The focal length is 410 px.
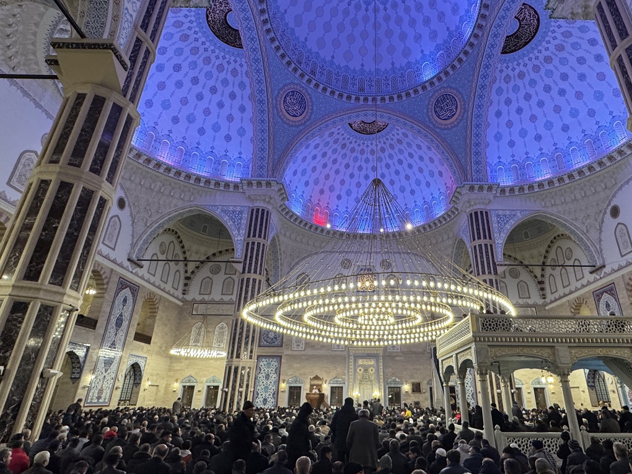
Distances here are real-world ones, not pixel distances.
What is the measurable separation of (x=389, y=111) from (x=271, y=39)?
222 inches

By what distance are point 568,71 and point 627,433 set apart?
13.2 metres

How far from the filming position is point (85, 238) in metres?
6.73

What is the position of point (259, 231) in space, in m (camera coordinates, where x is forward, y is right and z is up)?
(16.61, -2.11, 0.22)

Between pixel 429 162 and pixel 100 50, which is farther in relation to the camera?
pixel 429 162

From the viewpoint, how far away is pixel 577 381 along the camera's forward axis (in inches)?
591

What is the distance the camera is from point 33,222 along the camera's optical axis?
6397mm

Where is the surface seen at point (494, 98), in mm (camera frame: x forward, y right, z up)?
(16482, 7609, 5886)

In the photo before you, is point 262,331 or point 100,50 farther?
point 262,331

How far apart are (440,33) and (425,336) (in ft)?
42.0

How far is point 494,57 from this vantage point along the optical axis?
15.3m

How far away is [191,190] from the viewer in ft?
55.8

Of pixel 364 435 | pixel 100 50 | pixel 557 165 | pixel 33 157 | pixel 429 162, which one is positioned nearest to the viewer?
pixel 364 435

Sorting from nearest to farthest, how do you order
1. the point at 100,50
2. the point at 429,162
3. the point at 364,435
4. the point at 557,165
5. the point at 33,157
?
the point at 364,435, the point at 100,50, the point at 33,157, the point at 557,165, the point at 429,162

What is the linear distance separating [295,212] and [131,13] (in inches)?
491

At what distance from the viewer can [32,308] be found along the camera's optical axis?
5960 millimetres

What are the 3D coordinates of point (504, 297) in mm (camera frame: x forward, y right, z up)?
(8272, 4039, -1299)

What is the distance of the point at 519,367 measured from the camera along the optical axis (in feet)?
32.4

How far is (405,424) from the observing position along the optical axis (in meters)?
9.37

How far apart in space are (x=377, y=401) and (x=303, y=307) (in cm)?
888

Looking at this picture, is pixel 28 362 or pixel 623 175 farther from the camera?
pixel 623 175

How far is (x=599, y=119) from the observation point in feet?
45.9

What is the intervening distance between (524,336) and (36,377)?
776 centimetres
